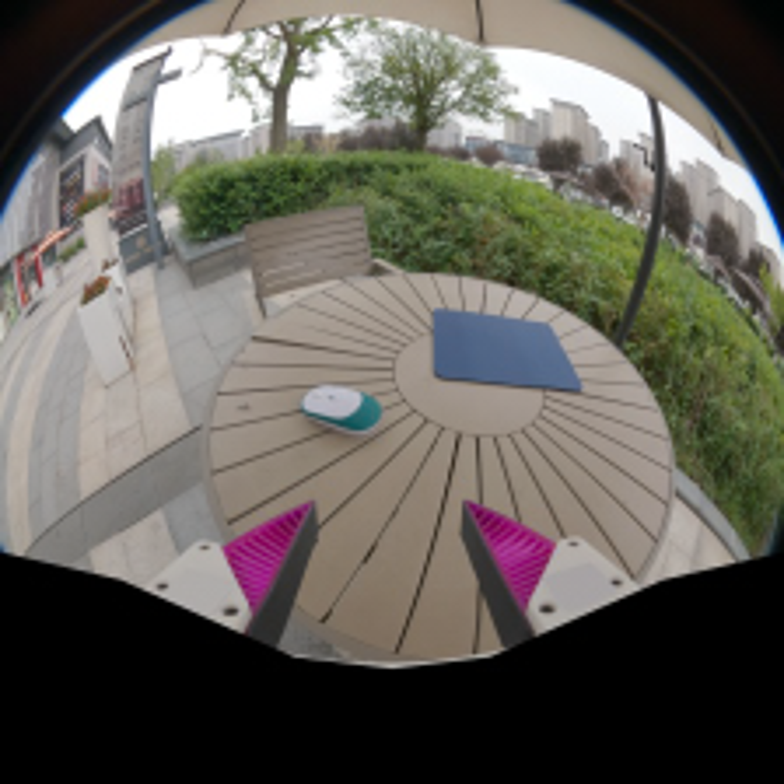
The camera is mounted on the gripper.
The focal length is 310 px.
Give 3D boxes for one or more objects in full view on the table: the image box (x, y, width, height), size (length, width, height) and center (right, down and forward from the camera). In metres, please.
1. white and teal mouse: [301, 385, 81, 49], [0.100, 0.051, 0.030], [-0.063, 0.024, 0.372] m

